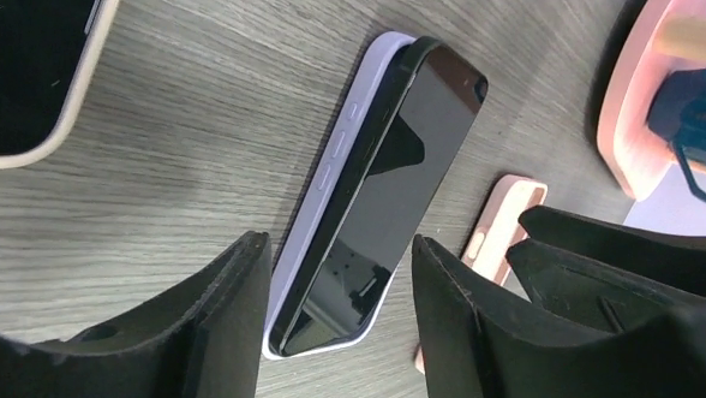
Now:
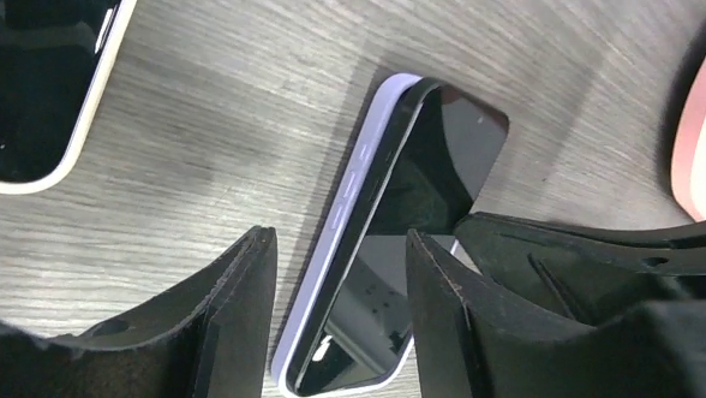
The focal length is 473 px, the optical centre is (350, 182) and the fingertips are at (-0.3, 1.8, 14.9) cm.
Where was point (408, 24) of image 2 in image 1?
out of view
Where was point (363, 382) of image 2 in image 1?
[337, 340]
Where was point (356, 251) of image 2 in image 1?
[348, 210]
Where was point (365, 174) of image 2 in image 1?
[356, 134]
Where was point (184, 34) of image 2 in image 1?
out of view
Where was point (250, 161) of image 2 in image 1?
[244, 121]
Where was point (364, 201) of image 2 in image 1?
[356, 161]
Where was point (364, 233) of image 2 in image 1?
[357, 193]
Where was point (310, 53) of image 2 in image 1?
[308, 4]
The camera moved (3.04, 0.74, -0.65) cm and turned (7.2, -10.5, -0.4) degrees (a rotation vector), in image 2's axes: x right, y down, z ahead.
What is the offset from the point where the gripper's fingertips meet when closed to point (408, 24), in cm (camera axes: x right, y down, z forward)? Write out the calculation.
Same point in image 1: out of view, so can't triangulate
Depth ≈ 19.1 cm
Right of the camera = (x − centre x) × depth ÷ focal length = (408 − 350) × 19.1 ÷ 473 = 2.3 cm
Down from the camera = (y − centre y) × depth ÷ focal length = (24 − 182) × 19.1 ÷ 473 = -6.4 cm
From the fingertips = (right, down, depth) − fingertips = (2.3, -6.4, 19.1) − (-0.3, 1.8, 14.9) = (2.6, -8.2, 4.2) cm
Between the fingers? no
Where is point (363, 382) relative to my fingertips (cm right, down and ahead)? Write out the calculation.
Same point in image 1: (337, 340)
Lens distortion: small
With the camera's turn undone = (337, 340) rotated by (-7.2, 10.5, 0.4) degrees = (425, 412)
Disparity in x = 425 − 363 = 62 px
Pixels from centre = 425 − 350 = 75 px
Depth = (focal length × move right − pixels from centre × move ahead) ÷ disparity = (473 × 3.04 − 75 × (-0.65)) ÷ 62 = (1437.92 − (-48.75)) ÷ 62 = 1486.67 ÷ 62 = 24.0 cm
Right of the camera = (x − centre x) × depth ÷ focal length = (363 − 350) × 24.0 ÷ 473 = 0.7 cm
Down from the camera = (y − centre y) × depth ÷ focal length = (382 − 182) × 24.0 ÷ 473 = 10.1 cm
From the fingertips = (right, down, depth) − fingertips = (0.7, 10.1, 24.0) − (-0.3, 1.8, 14.9) = (1.0, 8.3, 9.1) cm
Between the fingers? no
